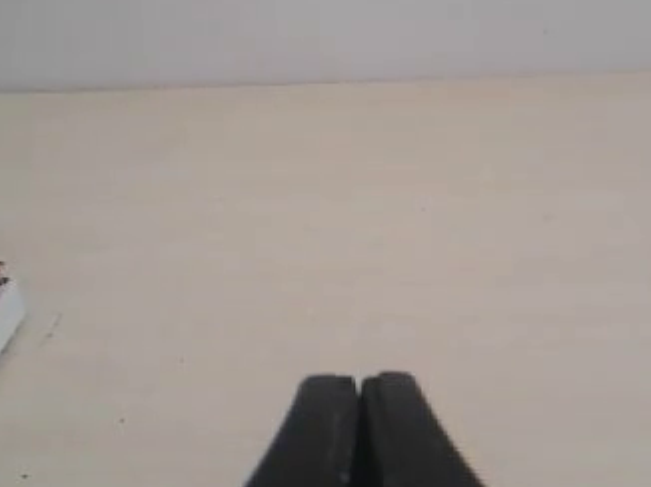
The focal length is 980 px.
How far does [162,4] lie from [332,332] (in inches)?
12.44

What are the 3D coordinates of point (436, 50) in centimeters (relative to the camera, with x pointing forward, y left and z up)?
(67.7, -7.7, 13.4)

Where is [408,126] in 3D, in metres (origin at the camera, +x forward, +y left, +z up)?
(0.618, -0.053, 0.074)

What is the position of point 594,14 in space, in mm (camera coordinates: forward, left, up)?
(660, -183, 156)

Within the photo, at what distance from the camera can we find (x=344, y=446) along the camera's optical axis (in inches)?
3.85

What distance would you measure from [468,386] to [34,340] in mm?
195

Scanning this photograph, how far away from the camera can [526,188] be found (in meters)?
0.546

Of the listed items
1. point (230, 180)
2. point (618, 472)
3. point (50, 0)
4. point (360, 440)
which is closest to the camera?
point (360, 440)

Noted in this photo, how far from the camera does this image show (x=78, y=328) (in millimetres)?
458

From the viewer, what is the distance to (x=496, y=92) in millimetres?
655

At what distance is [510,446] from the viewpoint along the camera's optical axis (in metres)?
0.383

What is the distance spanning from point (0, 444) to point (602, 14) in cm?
47.2

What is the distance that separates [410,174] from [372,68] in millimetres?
146

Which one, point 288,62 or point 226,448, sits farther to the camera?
point 288,62

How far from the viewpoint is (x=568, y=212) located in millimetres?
522

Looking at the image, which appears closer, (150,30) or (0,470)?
(0,470)

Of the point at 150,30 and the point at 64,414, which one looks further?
the point at 150,30

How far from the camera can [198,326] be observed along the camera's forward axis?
45.5cm

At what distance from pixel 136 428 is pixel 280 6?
352 millimetres

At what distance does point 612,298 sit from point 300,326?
0.145 metres

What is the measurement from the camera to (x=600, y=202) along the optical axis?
1.739ft

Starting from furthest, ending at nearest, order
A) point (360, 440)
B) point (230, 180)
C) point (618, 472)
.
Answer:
point (230, 180) → point (618, 472) → point (360, 440)

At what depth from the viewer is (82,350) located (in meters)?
0.446
